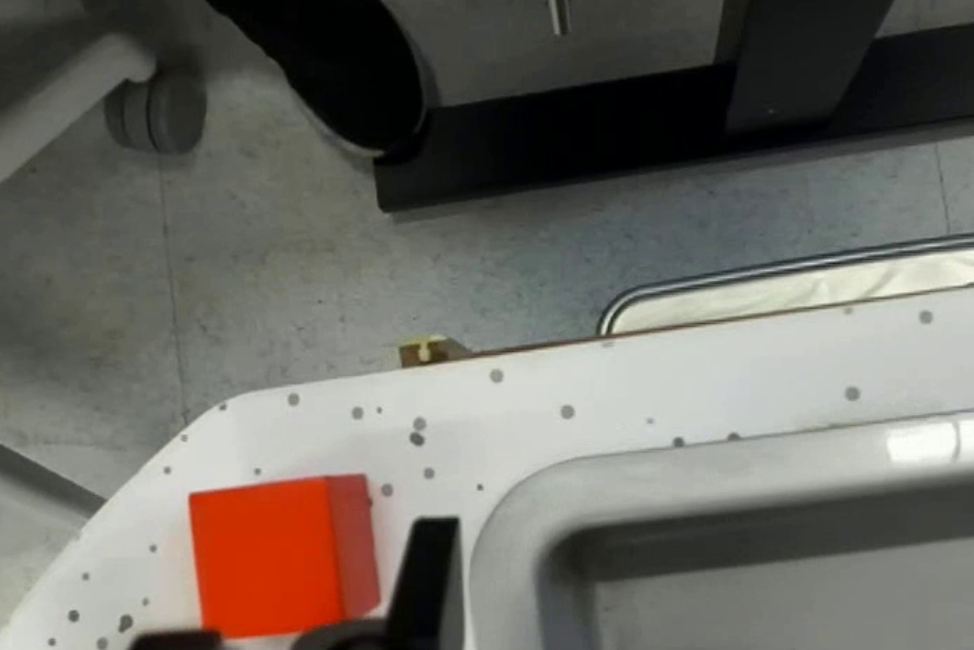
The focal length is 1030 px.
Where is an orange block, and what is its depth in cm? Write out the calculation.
Position in the image: (282, 534)
Edges: (197, 567), (372, 547)
Size in pixels = √((372 - 197)² + (567 - 547)²) = 176 px
Physical size ≈ 3.5 cm
Distance from the camera = focal length × physical size / size in pixels = 1030 × 3.5 / 176 = 20.5 cm
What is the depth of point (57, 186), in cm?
82.8
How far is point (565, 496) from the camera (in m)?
0.223
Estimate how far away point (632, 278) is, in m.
0.774
